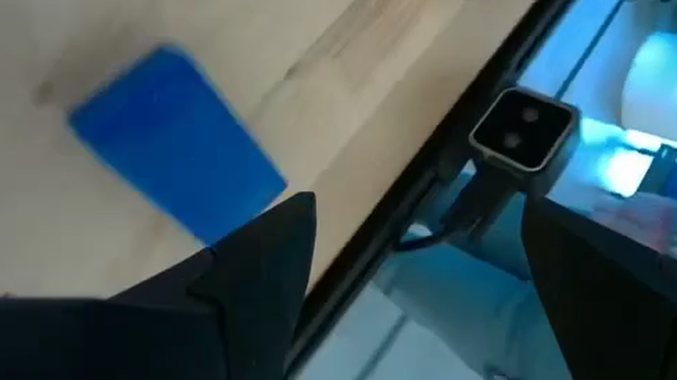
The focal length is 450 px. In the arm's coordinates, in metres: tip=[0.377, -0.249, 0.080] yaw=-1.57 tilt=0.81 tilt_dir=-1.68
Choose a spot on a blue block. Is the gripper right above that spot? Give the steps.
Blue block: pixel (178, 144)
Spot straight below the gripper: (242, 123)
Offset right in the image: about -0.029 m
Offset up in the image: about 0.007 m (measured parallel to the ground, though from here the point appears below the landing spot)
Image right, in the arm's axes = (cos(yaw), sin(yaw)) = (cos(-1.57), sin(-1.57)) = (0.001, -1.000)
Image up, in the arm's axes = (-sin(yaw), cos(yaw)) = (1.000, 0.001)
Move = offset right * image right + offset up * image up = -0.029 * (0.001, -1.000) + 0.007 * (1.000, 0.001) = (0.007, 0.029) m
New position = tip + move = (0.377, -0.249) + (0.007, 0.029) = (0.384, -0.220) m
Length of the move = sqrt(0.007^2 + 0.029^2) = 0.030 m
Lined up (within 0.02 m)? 0.030 >= 0.02, so no
